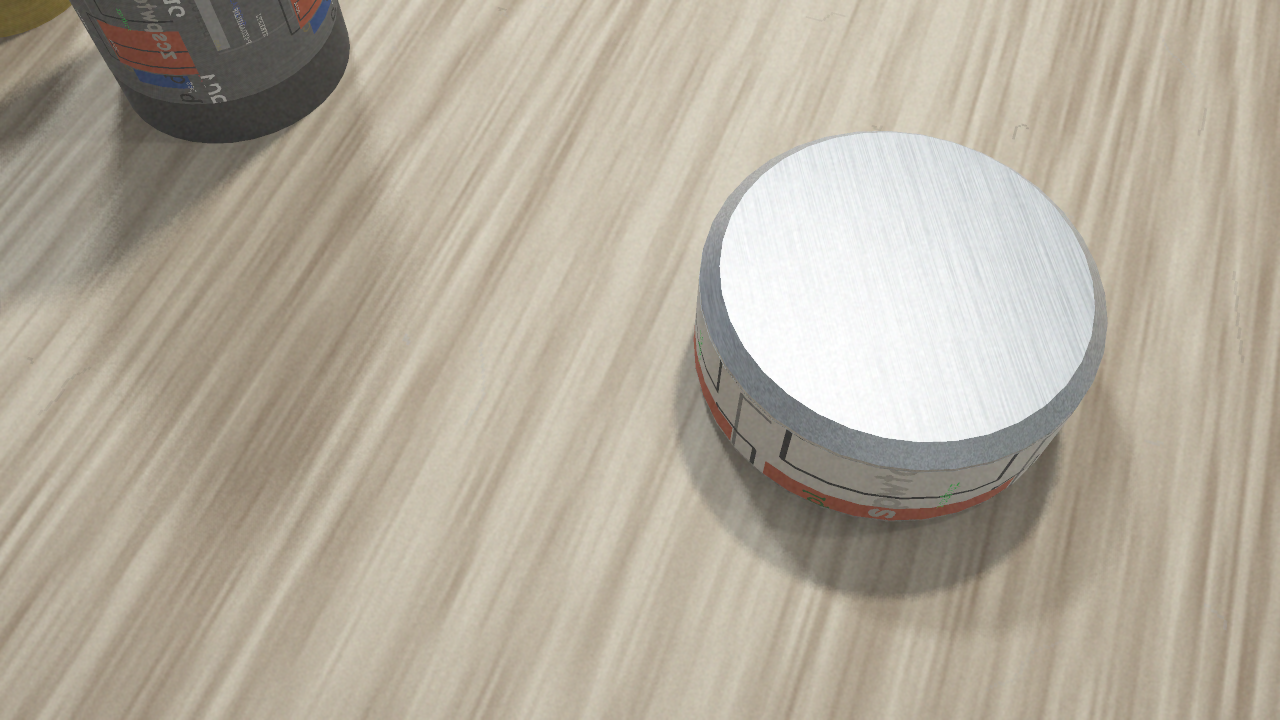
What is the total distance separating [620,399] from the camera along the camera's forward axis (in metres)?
0.248

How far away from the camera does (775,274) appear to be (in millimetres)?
223

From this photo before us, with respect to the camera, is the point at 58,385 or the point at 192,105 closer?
the point at 58,385

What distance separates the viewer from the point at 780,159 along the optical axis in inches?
9.41

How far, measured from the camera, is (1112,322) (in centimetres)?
25.8

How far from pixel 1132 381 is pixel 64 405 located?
0.810ft

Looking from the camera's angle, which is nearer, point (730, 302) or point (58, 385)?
point (730, 302)

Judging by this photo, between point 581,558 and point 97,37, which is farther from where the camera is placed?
point 97,37

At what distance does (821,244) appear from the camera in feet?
0.744

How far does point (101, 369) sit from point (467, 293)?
0.284ft

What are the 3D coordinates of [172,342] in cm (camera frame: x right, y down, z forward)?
(-11.1, -0.4, 25.5)

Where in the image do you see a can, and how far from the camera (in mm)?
(894,324), 217 mm

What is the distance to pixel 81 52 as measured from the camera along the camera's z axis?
302 millimetres

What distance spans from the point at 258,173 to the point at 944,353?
180 millimetres

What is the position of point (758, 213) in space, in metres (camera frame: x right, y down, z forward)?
(0.025, -0.031, 0.231)

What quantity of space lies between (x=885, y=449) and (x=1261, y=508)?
3.74 inches

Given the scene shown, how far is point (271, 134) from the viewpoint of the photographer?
287mm

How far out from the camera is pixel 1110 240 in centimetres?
27.0
